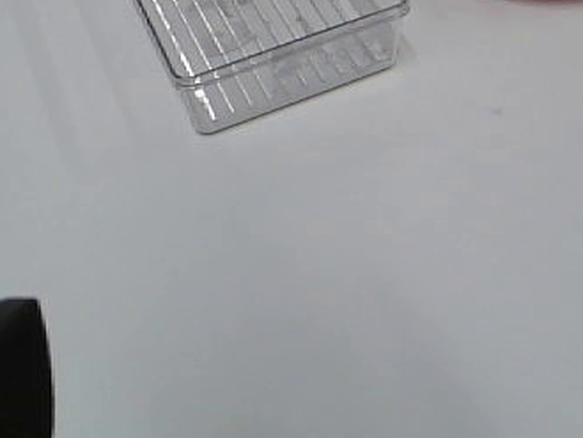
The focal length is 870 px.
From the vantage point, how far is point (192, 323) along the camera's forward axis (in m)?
0.409

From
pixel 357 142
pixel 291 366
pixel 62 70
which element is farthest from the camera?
pixel 62 70

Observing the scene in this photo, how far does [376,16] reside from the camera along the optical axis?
0.449 metres

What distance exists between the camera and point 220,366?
0.396 m

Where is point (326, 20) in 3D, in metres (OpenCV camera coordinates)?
(0.021, -0.119, 0.516)

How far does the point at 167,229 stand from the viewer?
439mm

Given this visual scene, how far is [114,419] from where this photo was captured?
0.386 meters

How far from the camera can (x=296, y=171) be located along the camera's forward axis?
0.454 m

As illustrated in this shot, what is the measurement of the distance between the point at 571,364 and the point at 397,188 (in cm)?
11.8

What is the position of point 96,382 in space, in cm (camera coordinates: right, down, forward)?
(-8.4, 7.0, 39.6)

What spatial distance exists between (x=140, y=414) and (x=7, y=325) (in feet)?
0.939

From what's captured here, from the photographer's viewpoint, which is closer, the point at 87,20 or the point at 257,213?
the point at 257,213

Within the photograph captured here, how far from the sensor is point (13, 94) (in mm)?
500

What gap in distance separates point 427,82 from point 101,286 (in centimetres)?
20.6

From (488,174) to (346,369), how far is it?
128 mm

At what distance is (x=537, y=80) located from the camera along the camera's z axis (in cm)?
47.7

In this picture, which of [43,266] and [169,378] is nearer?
[169,378]

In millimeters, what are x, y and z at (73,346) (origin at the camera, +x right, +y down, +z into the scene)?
(-97, 56, 407)

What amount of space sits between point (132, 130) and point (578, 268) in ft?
0.796

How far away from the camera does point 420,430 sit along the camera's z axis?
37.2cm

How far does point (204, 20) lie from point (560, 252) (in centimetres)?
25.2

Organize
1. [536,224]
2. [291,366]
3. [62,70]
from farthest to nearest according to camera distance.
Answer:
[62,70]
[536,224]
[291,366]

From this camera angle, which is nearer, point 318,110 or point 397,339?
point 397,339
